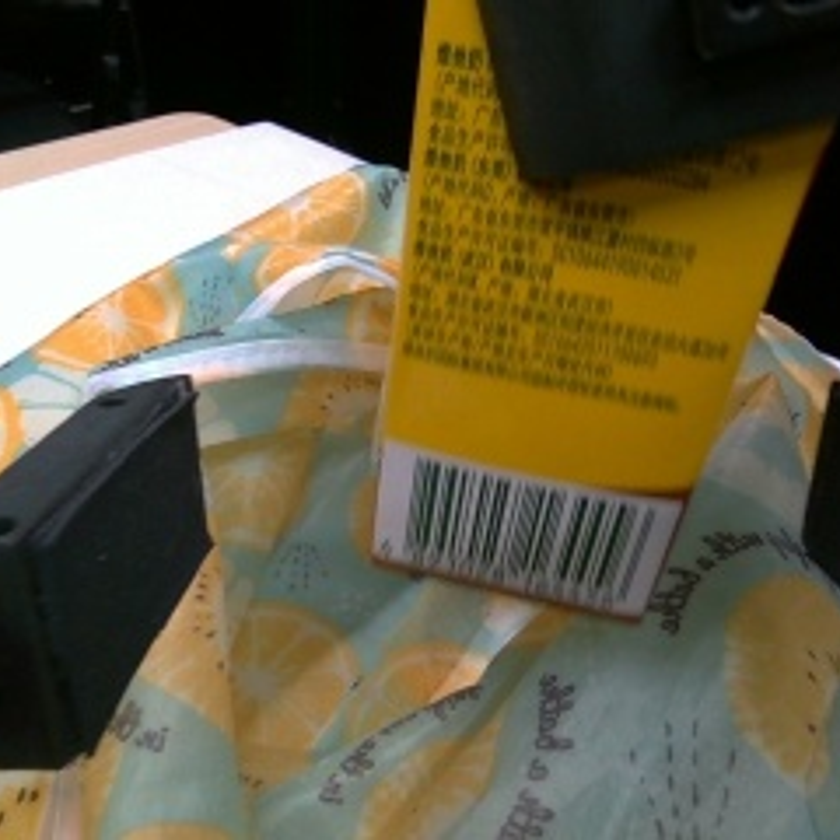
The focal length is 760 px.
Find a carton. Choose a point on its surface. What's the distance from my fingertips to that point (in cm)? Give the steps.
Where the fingertips would meet: at (526, 433), depth ≈ 11.2 cm
Carton: at (582, 330), depth ≈ 8.4 cm
Ahead = object depth - fingertip depth = 8.4 - 11.2 = -2.8 cm
Right of the fingertips ≈ 0.4 cm
Down from the fingertips ≈ -1.2 cm
Total distance = √(ahead² + right² + down²) = √((-2.8)² + 0.4² + (-1.2)²) = 3.1 cm
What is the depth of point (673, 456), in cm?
8.9
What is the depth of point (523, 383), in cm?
8.8
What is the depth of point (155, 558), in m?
0.09
